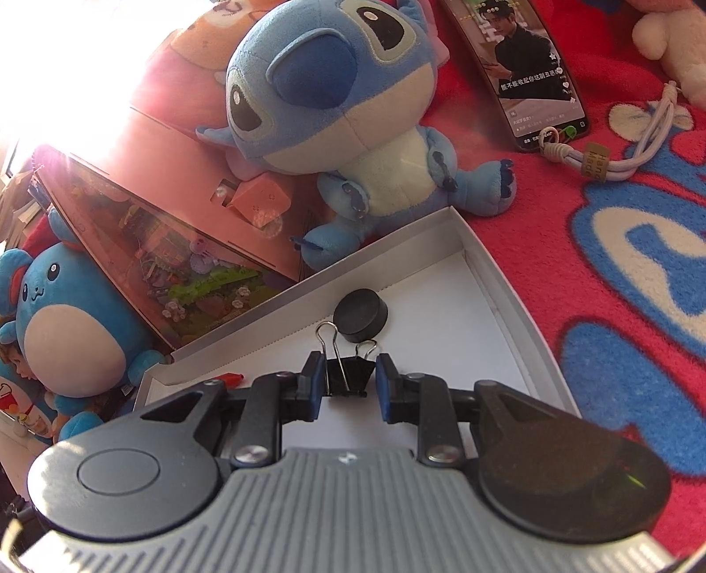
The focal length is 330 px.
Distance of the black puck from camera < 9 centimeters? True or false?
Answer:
False
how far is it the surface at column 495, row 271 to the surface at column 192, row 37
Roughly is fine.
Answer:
Around 31 centimeters
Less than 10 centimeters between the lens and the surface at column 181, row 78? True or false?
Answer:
False
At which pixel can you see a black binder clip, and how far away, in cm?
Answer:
column 349, row 375, 15 centimeters
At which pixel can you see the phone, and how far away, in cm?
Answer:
column 530, row 75, 20 centimeters
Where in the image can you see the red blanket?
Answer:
column 618, row 265
